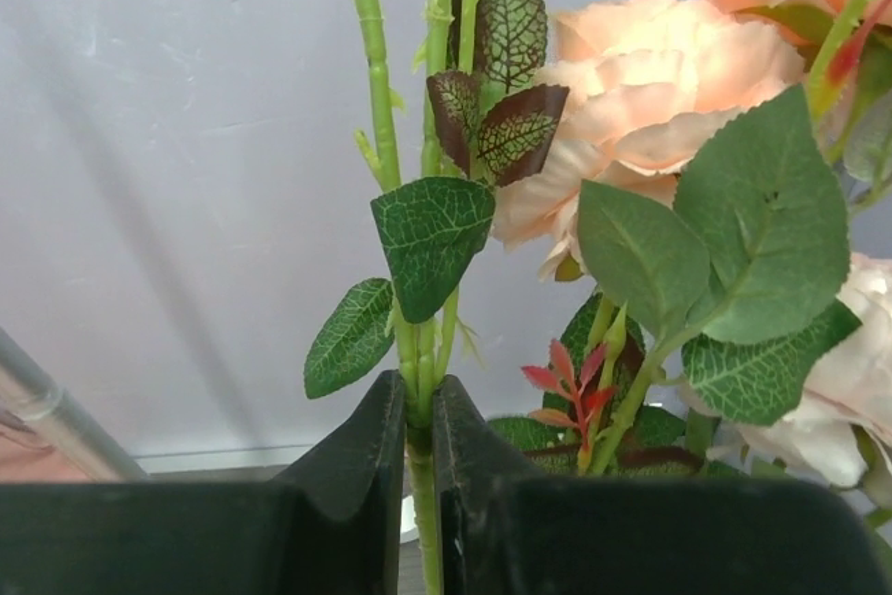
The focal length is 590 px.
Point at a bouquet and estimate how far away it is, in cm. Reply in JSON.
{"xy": [732, 113], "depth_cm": 12.3}
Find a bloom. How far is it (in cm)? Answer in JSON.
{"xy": [663, 67], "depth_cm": 12.5}
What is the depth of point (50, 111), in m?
0.34
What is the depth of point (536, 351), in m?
0.50
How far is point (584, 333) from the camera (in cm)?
16.7
